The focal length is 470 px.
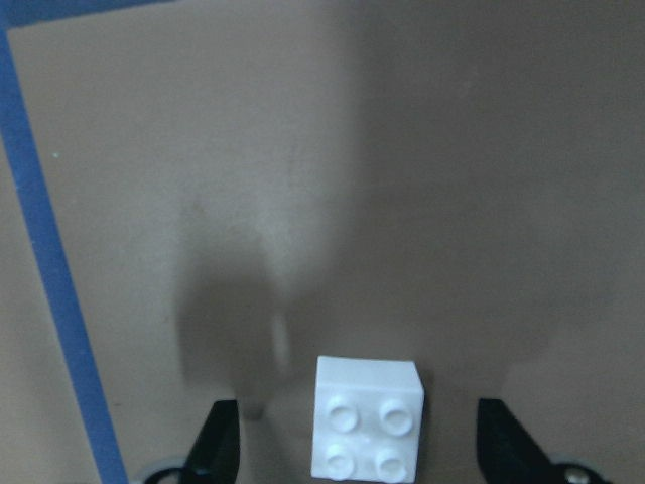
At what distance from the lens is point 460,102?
0.14 meters

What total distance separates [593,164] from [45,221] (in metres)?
0.17

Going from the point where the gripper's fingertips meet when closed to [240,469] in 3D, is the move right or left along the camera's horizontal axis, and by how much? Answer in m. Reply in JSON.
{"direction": "left", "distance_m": 0.043}

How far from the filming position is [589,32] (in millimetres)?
133

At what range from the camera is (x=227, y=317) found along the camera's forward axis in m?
0.15

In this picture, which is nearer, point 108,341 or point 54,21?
point 54,21

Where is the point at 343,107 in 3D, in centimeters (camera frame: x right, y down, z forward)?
(0.5, -4.1, 13.9)

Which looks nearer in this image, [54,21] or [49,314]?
[54,21]

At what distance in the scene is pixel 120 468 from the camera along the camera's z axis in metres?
0.17

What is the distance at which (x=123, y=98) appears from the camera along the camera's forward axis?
0.14m

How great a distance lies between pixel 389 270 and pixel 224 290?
54 millimetres

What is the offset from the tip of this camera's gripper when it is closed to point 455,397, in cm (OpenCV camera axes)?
(3.2, -0.5, 0.0)

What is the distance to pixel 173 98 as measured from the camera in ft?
0.46

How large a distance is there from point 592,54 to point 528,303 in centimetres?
7.7

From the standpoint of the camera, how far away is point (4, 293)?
6.08 inches

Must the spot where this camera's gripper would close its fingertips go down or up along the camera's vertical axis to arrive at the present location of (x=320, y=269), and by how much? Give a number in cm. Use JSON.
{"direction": "up", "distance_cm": 4.9}

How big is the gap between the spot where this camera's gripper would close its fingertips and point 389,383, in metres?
0.02

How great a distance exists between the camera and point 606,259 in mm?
148

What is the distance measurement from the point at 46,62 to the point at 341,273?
0.11m

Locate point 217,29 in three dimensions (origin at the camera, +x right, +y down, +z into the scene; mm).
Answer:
(-31, -62, 135)

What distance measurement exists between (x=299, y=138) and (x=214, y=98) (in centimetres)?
2.8

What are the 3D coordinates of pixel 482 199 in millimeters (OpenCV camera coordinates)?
(49, -14, 145)

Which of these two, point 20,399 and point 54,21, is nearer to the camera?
point 54,21

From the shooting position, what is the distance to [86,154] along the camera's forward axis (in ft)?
0.47

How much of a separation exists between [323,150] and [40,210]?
9.1cm
